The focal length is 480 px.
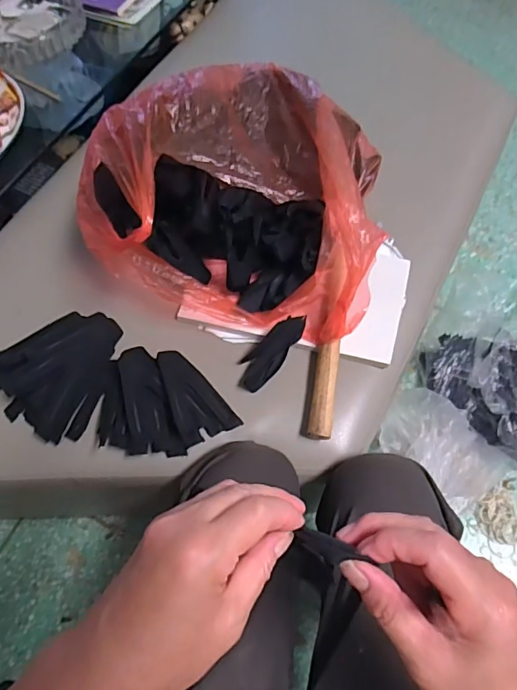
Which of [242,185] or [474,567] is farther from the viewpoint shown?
[242,185]

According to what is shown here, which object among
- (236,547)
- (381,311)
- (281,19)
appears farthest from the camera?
(281,19)

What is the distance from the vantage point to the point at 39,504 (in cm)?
86.6

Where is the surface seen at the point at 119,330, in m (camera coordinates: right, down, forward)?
(-0.185, -0.019, 0.638)

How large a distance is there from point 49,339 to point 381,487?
42.8 cm

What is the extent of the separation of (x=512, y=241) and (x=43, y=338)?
1030 millimetres

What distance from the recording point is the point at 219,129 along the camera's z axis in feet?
1.890

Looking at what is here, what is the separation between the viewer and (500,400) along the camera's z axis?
83.2 cm

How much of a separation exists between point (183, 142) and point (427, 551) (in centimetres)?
49.4

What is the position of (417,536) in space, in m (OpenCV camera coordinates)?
(0.081, 0.097, 0.242)

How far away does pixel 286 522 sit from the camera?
0.819ft

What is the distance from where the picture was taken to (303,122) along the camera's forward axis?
1.910 feet

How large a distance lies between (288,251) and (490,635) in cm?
44.6

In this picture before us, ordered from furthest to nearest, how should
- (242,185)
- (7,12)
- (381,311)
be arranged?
(7,12), (381,311), (242,185)

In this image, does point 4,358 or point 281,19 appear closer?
point 4,358

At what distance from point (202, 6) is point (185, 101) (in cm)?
77.0

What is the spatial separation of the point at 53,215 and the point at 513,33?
1.541m

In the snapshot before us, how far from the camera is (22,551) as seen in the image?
2.799 ft

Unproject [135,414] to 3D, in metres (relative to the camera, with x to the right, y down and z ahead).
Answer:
(-0.145, 0.082, 0.561)

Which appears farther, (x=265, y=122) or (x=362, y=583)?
(x=265, y=122)

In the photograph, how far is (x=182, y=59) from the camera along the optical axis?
0.941m

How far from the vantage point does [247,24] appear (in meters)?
0.991

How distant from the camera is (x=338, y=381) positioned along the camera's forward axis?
1.978 ft
